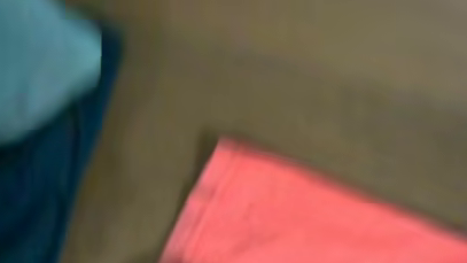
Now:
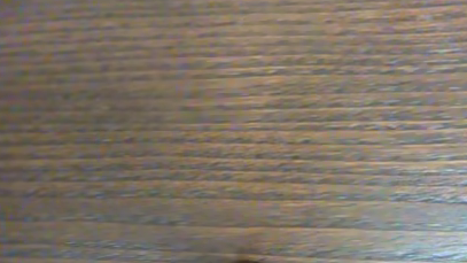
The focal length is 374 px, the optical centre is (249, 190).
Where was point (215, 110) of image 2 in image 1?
[250, 96]
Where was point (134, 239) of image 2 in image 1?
[211, 130]
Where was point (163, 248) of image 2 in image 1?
[220, 136]
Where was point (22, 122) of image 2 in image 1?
[181, 79]
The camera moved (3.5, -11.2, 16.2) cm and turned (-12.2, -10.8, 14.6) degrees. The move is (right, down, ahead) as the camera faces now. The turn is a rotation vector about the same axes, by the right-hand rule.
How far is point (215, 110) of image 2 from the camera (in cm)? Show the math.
Match in image 1: (250, 96)
Lens distortion: small
With the camera's turn undone = (250, 96) rotated by (12.2, 10.8, -14.6) degrees = (287, -2)
Disparity in y = -2 − 110 = -112 px
Pixels from centre = -2 − 190 = -192 px
Depth = (focal length × move down − pixels from centre × move ahead) ÷ disparity = (374 × (-11.2) − (-192) × 16.2) ÷ (-112) = (-4188.8 − (-3110.4)) ÷ (-112) = -1078.4 ÷ (-112) = 9.6 cm
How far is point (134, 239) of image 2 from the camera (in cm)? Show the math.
Match in image 1: (211, 130)
Lens distortion: small
With the camera's turn undone = (211, 130) rotated by (12.2, 10.8, -14.6) degrees = (256, 49)
Disparity in y = 49 − 239 = -190 px
Pixels from centre = 49 − 190 = -141 px
Depth = (focal length × move down − pixels from centre × move ahead) ÷ disparity = (374 × (-11.2) − (-141) × 16.2) ÷ (-190) = (-4188.8 − (-2284.2)) ÷ (-190) = -1904.6 ÷ (-190) = 10.0 cm
